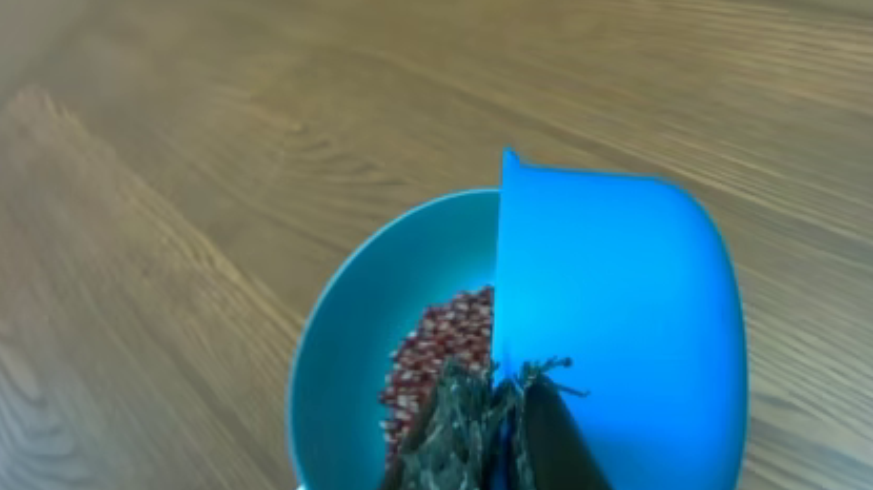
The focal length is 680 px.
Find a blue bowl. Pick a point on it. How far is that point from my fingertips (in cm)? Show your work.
Where the fingertips would meet: pixel (512, 407), depth ≈ 9.5 cm
Blue bowl: pixel (428, 257), depth ≈ 37.1 cm
Ahead = object depth − fingertip depth = 37.1 − 9.5 = 27.6 cm
Right of the fingertips ≈ -4.6 cm
Down from the fingertips ≈ 2.0 cm
Distance = √(ahead² + right² + down²) = √(27.6² + (-4.6)² + 2.0²) = 28.1 cm
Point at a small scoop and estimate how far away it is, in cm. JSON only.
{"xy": [615, 276], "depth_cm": 12.1}
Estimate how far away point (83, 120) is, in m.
0.741
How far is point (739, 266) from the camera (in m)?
0.388
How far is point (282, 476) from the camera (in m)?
0.409
